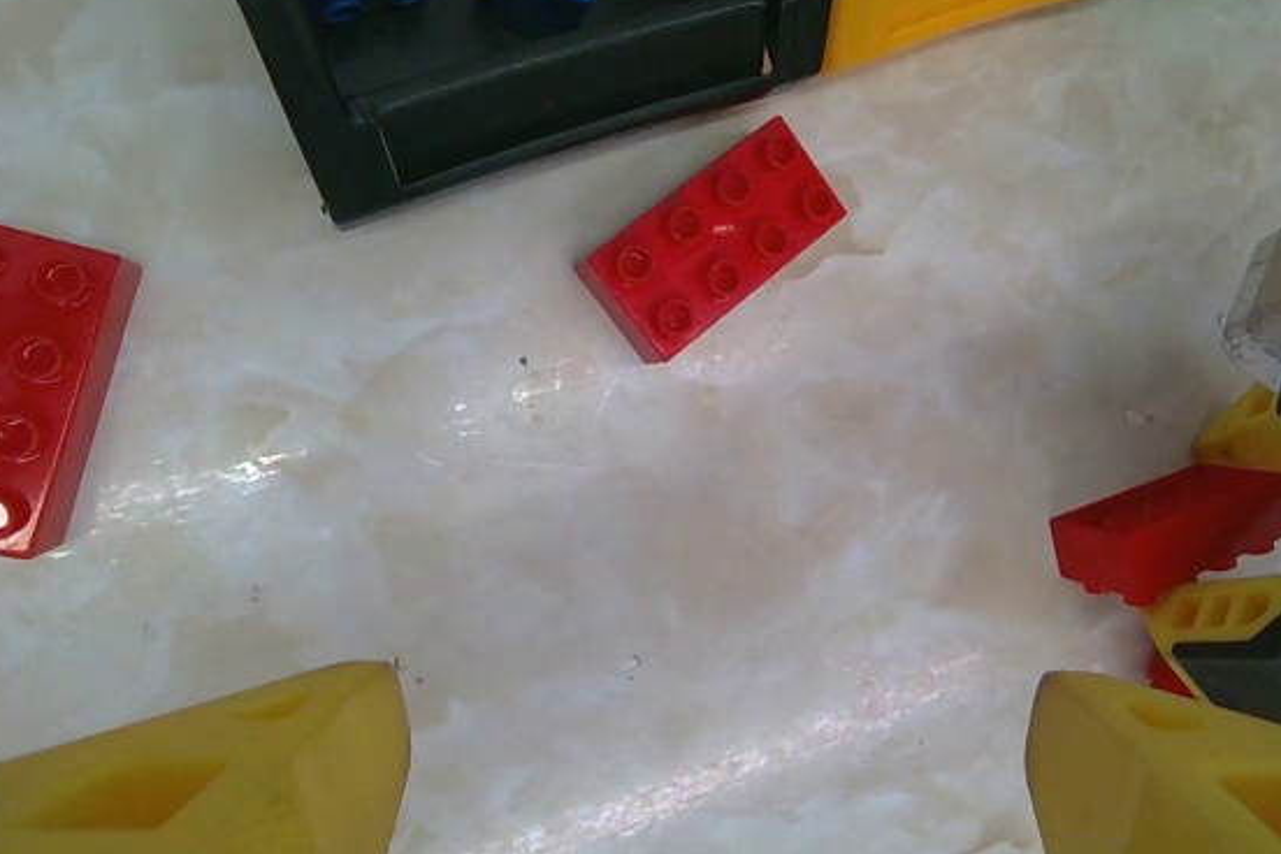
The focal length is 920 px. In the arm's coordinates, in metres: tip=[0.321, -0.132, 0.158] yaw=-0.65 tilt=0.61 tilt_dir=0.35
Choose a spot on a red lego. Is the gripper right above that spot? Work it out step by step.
Red lego: at (713, 244)
Going straight down, the gripper lands at: (511, 544)
Gap right in the picture ≈ 0.046 m
Gap up in the picture ≈ 0.075 m
Picture right, in the arm's axes = (cos(yaw), sin(yaw)) = (cos(-0.65), sin(-0.65)) = (0.796, -0.605)
Picture up, in the arm's axes = (-sin(yaw), cos(yaw)) = (0.605, 0.796)
Move = gap right × picture right + gap up × picture up = 0.046 × (0.796, -0.605) + 0.075 × (0.605, 0.796) = (0.082, 0.032) m
Target = tip + move = (0.321, -0.132) + (0.082, 0.032) = (0.403, -0.100) m
Distance to move = √(0.082² + 0.032²) = 0.088 m
Lined up (within 0.02 m)? 0.088 ≥ 0.02, so no
